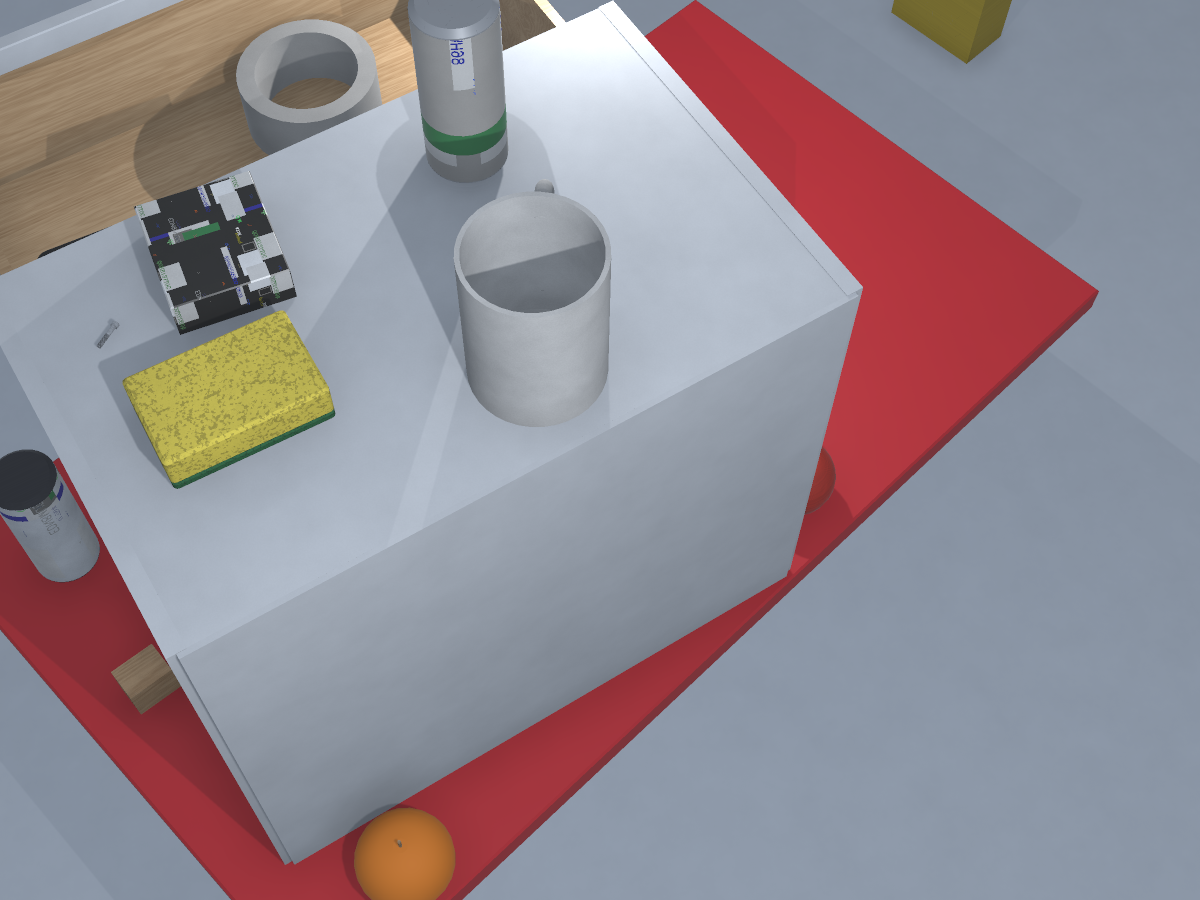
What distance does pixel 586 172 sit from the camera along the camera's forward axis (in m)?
1.02

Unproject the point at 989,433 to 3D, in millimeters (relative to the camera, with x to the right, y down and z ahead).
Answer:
(557, -24, 2266)

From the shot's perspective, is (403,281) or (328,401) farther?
(403,281)

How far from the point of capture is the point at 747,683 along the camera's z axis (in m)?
2.07

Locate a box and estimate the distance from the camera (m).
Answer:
[215,252], 0.950 m

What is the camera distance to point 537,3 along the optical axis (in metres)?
1.14

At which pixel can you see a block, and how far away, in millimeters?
(146, 679), 1227 millimeters

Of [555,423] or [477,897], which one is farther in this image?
[477,897]

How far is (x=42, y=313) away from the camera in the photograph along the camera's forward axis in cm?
96.0

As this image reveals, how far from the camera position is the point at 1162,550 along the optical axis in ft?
7.13

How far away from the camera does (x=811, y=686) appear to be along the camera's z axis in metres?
2.07

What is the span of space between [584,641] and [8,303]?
1.526ft

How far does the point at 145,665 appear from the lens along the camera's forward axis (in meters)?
1.23

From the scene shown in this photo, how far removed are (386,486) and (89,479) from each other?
16.9cm

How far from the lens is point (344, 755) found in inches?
42.51

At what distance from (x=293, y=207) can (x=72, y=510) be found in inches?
15.11

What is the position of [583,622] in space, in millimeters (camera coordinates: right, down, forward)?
(-12, 124, 1138)

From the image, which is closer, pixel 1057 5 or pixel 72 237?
pixel 72 237

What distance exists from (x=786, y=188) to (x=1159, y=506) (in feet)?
3.18
